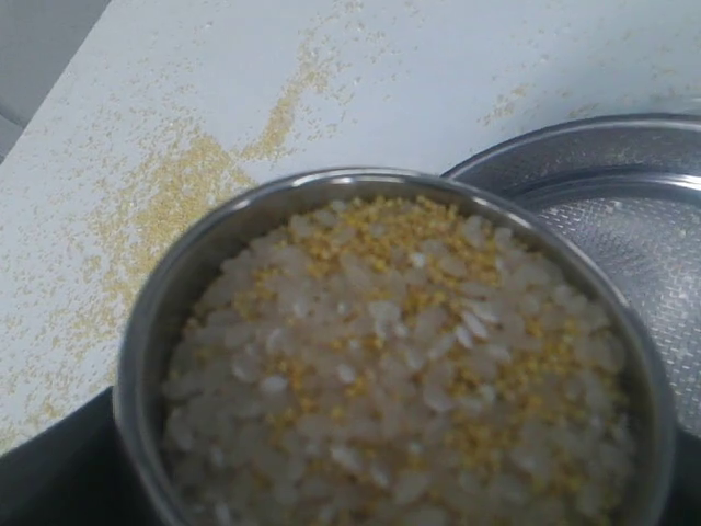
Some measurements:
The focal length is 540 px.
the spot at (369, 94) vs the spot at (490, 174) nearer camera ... The spot at (490, 174).
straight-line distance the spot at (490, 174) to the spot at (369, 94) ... 12.6cm.
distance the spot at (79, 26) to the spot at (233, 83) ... 67.3cm.
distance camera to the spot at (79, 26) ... 90.0cm.
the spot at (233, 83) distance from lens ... 38.6cm.
